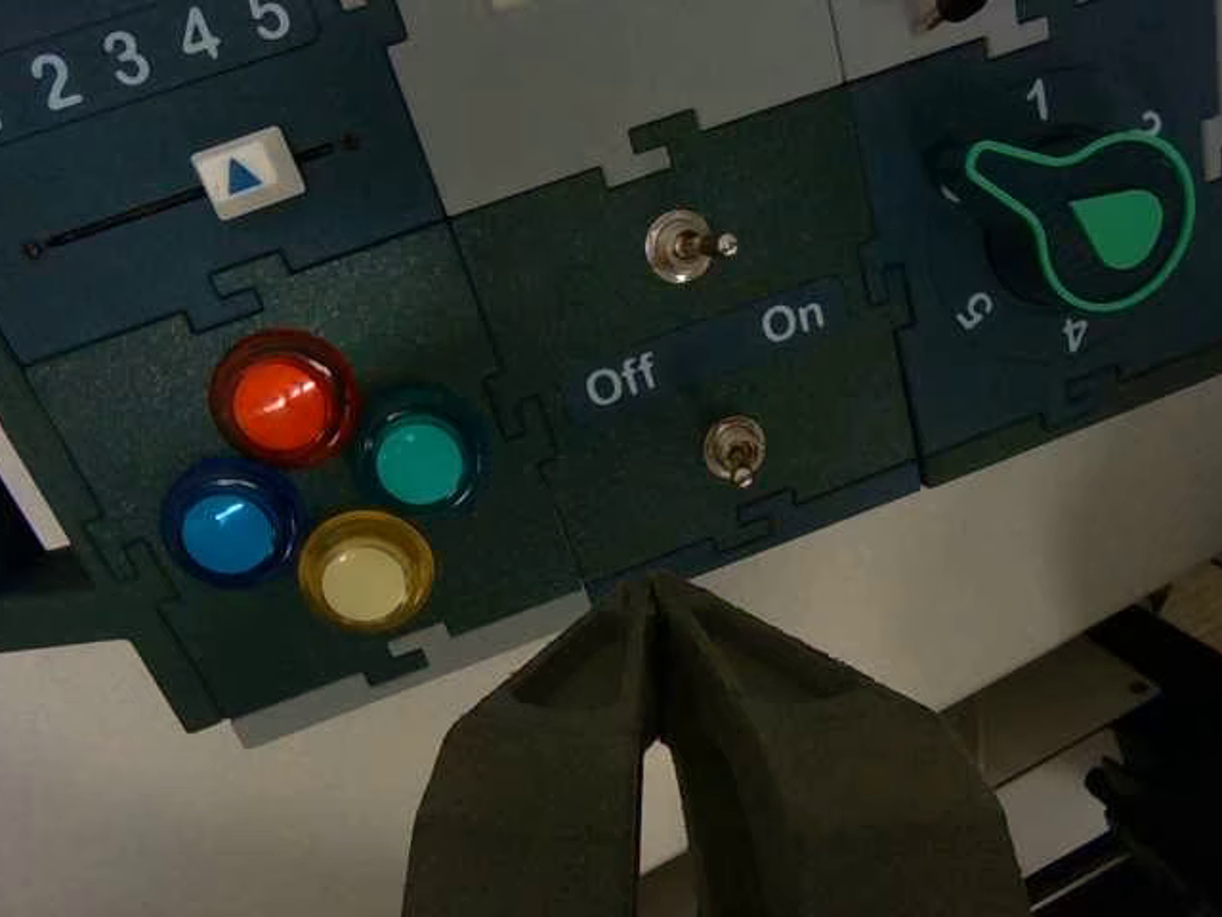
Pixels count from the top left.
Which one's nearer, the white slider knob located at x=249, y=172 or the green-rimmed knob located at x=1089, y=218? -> the white slider knob
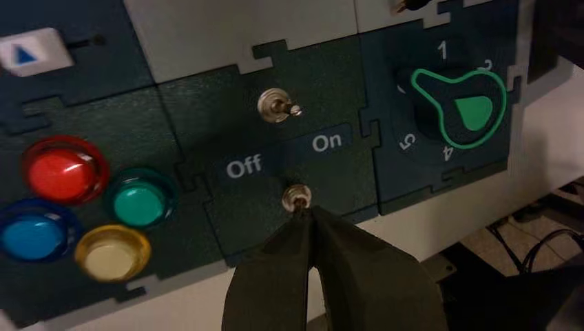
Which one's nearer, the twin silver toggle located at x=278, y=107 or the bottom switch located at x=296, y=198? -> the twin silver toggle
